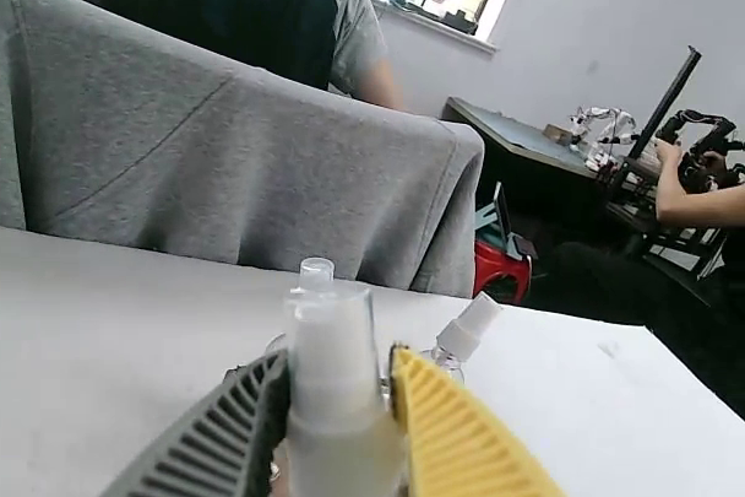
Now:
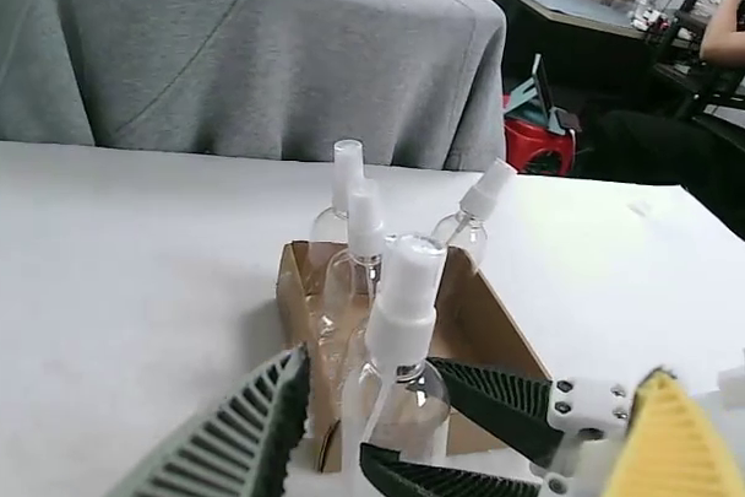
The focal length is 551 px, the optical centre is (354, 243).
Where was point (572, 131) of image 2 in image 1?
[529, 258]
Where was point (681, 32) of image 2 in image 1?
[629, 176]
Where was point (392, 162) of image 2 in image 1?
[357, 277]
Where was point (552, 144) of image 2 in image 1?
[509, 268]
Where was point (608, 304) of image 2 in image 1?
[586, 460]
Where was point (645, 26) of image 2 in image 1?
[596, 167]
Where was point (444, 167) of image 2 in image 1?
[410, 287]
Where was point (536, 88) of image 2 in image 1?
[496, 214]
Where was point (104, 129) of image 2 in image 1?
[41, 213]
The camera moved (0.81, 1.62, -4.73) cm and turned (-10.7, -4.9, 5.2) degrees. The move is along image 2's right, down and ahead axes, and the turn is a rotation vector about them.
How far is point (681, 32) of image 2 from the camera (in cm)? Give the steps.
In image 1: (629, 176)
Lens distortion: small
With the camera's turn undone = (629, 176) rotated by (10.7, 4.9, -5.2) degrees = (693, 32)
Disparity in x = 693 - 681 = 12 px
Pixels from centre = 693 - 354 = 339 px
Depth = (focal length * move right - pixels from centre * move ahead) / disparity = (551 * 0.81 - 339 * (-4.73)) / 12 = (446.31 - (-1603.47)) / 12 = 2049.78 / 12 = 170.8 cm
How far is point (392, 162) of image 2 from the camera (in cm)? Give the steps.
In image 1: (357, 277)
Lens distortion: small
With the camera's turn undone = (357, 277) rotated by (10.7, 4.9, -5.2) degrees = (403, 171)
Disparity in x = 403 - 392 = 11 px
Pixels from centre = 403 - 354 = 49 px
Depth = (focal length * move right - pixels from centre * move ahead) / disparity = (551 * 0.81 - 49 * (-4.73)) / 11 = (446.31 - (-231.77)) / 11 = 678.08 / 11 = 61.6 cm
